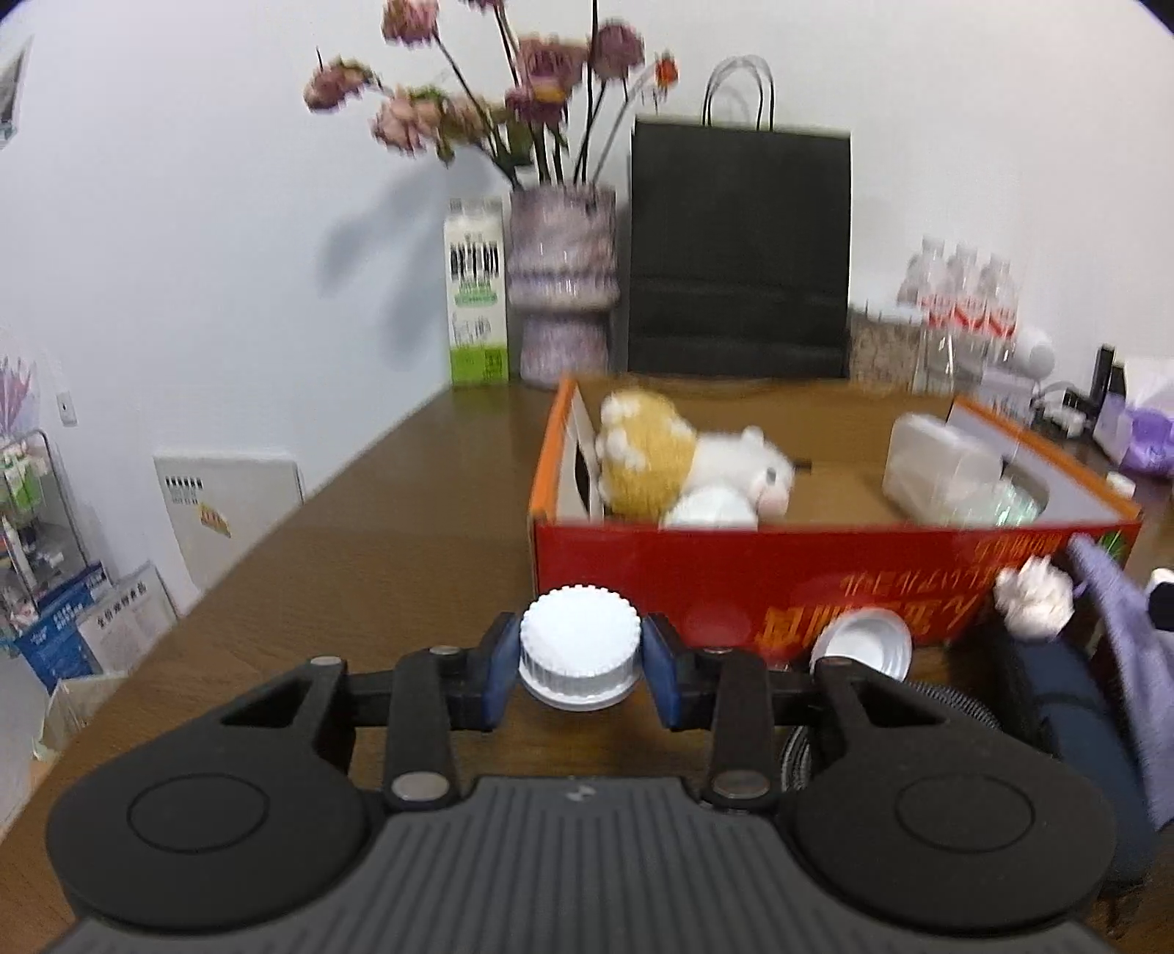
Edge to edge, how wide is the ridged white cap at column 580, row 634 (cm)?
2.8 centimeters
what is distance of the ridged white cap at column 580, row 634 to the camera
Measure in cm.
13.1 centimeters
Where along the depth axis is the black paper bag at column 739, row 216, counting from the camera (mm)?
546 millimeters
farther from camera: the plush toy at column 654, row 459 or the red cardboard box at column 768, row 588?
the plush toy
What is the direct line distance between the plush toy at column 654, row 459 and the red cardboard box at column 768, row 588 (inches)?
5.1 inches
